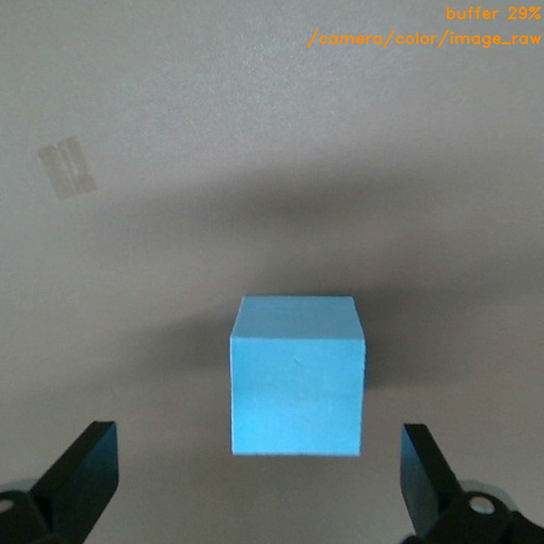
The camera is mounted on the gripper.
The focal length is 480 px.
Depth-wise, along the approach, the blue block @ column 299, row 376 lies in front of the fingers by 3.3 cm.
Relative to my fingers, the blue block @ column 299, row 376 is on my right.
